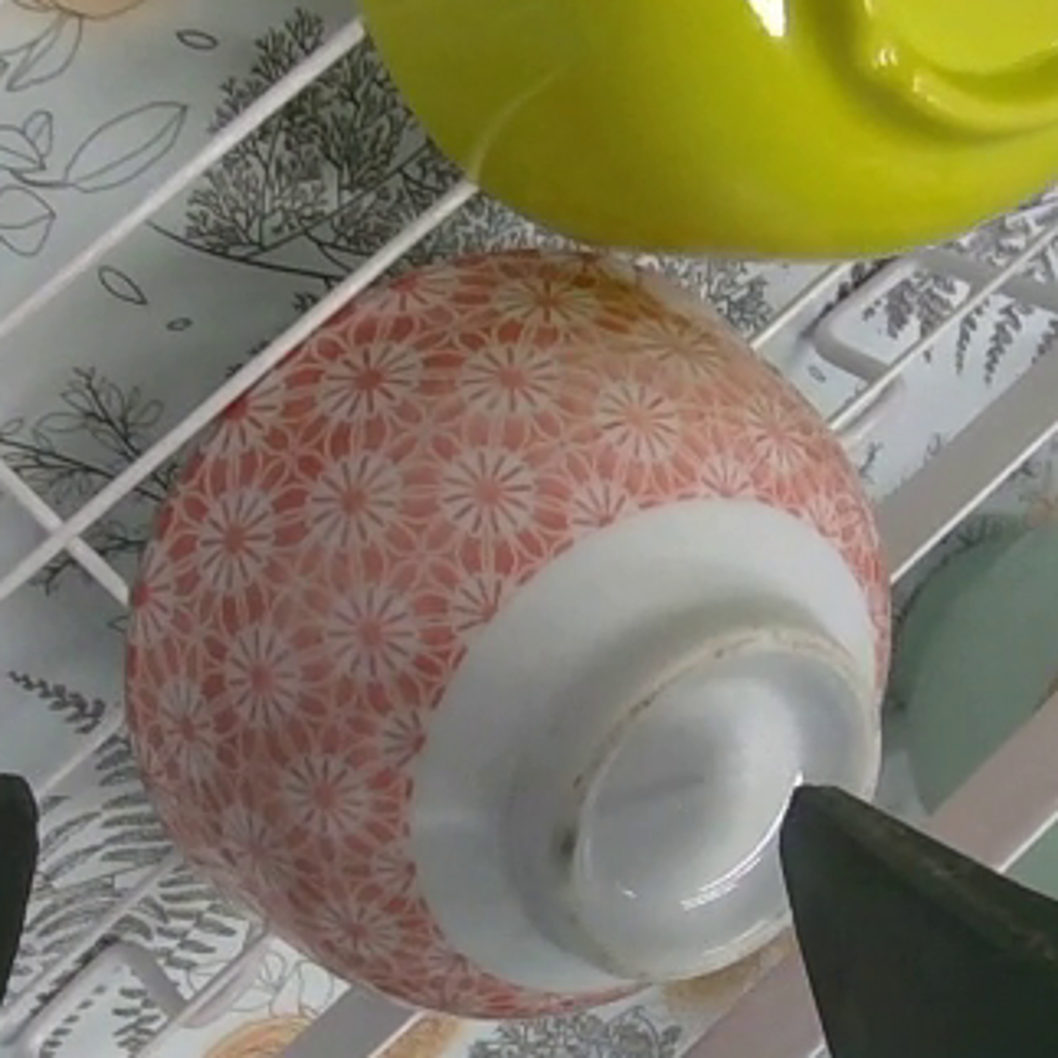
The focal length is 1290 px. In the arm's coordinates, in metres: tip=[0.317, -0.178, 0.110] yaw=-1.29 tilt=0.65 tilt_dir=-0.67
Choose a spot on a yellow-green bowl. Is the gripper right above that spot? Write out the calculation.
Yellow-green bowl: at (728, 50)
Going straight down, the gripper lands at: (404, 805)
Gap right in the picture: about 0.035 m
Gap up in the picture: about 0.078 m
Picture right, in the arm's axes = (cos(yaw), sin(yaw)) = (cos(-1.29), sin(-1.29)) = (0.277, -0.961)
Picture up, in the arm's axes = (-sin(yaw), cos(yaw)) = (0.961, 0.277)
Move = gap right * picture right + gap up * picture up = 0.035 * (0.277, -0.961) + 0.078 * (0.961, 0.277) = (0.085, -0.012) m
New position = tip + move = (0.317, -0.178) + (0.085, -0.012) = (0.402, -0.190) m
Length of the move = sqrt(0.085^2 + (-0.012)^2) = 0.086 m
Lined up (within 0.02 m)? 0.086 >= 0.02, so no
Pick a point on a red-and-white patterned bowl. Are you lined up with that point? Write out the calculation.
Red-and-white patterned bowl: at (512, 607)
Going straight down, the gripper lands at: (404, 805)
Gap right in the picture: about 0.014 m
Gap up in the picture: about 0.022 m
Picture right, in the arm's axes = (cos(yaw), sin(yaw)) = (cos(-1.29), sin(-1.29)) = (0.277, -0.961)
Picture up, in the arm's axes = (-sin(yaw), cos(yaw)) = (0.961, 0.277)
Move = gap right * picture right + gap up * picture up = 0.014 * (0.277, -0.961) + 0.022 * (0.961, 0.277) = (0.025, -0.007) m
New position = tip + move = (0.317, -0.178) + (0.025, -0.007) = (0.342, -0.185) m
Length of the move = sqrt(0.025^2 + (-0.007)^2) = 0.026 m
Lined up (within 0.02 m)? 0.026 >= 0.02, so no
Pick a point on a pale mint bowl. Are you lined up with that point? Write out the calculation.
Pale mint bowl: at (1007, 620)
Going straight down, the gripper lands at: (404, 805)
Gap right in the picture: about 0.191 m
Gap up in the picture: about -0.052 m, ignoring height (the point only appears above the landing spot because of the viewpoint)
Picture right, in the arm's axes = (cos(yaw), sin(yaw)) = (cos(-1.29), sin(-1.29)) = (0.277, -0.961)
Picture up, in the arm's axes = (-sin(yaw), cos(yaw)) = (0.961, 0.277)
Move = gap right * picture right + gap up * picture up = 0.191 * (0.277, -0.961) + (-0.052) * (0.961, 0.277) = (0.003, -0.198) m
New position = tip + move = (0.317, -0.178) + (0.003, -0.198) = (0.320, -0.376) m
Length of the move = sqrt(0.003^2 + (-0.198)^2) = 0.198 m
Lined up (within 0.02 m)? 0.198 >= 0.02, so no
